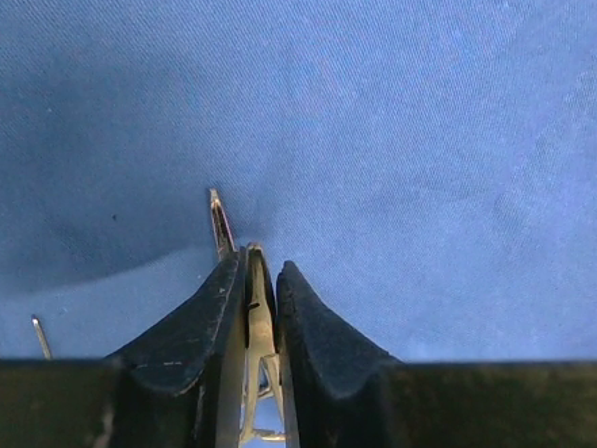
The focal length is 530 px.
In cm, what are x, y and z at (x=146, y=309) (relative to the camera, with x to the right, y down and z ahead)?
(-4.7, 2.6, 16.4)

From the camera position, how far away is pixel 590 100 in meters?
0.173

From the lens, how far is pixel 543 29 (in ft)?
0.491

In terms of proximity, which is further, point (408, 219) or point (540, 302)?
point (540, 302)

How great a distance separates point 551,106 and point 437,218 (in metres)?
0.050

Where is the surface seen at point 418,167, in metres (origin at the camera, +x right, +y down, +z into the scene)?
(0.037, -0.018, 0.165)

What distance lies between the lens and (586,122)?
0.178 m

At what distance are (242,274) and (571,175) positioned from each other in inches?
5.09

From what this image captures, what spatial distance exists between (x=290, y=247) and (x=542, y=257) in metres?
0.109

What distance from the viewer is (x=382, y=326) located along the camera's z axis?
0.208 m

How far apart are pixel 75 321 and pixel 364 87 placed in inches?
4.27

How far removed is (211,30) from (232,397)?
8.0 cm

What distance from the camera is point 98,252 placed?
145mm

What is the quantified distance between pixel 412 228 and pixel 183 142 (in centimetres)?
8.5

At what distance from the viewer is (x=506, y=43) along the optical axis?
149mm

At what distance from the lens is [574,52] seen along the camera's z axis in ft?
0.520

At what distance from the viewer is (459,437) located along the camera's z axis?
0.032 m

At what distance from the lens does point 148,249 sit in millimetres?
150

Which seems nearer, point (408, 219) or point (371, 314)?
point (408, 219)

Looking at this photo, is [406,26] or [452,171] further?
[452,171]

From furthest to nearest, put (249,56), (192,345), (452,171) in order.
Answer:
(452,171) > (249,56) > (192,345)

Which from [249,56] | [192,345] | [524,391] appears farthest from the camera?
[249,56]

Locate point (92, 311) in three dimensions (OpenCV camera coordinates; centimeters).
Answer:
(-6.2, 2.6, 15.7)
